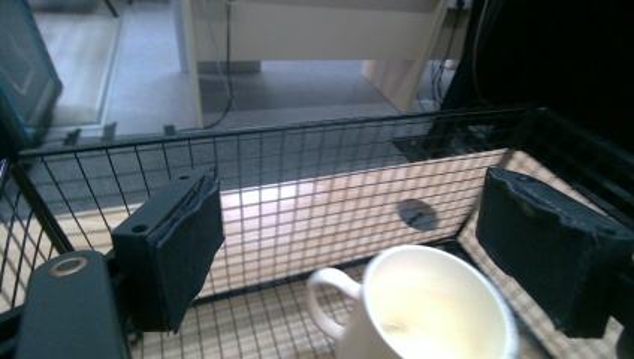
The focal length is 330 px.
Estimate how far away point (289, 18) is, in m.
1.373
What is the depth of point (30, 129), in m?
1.243
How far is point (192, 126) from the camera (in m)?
1.523
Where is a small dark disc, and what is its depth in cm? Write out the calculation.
Pixel: (416, 214)
Endpoints: (398, 205), (435, 223)
Size in pixels = √((435 - 398)² + (223 - 205)²) = 41 px
Actual size ≈ 4.6 cm
Depth = focal length × actual size / size in pixels = 330 × 4.6 / 41 = 37.0 cm
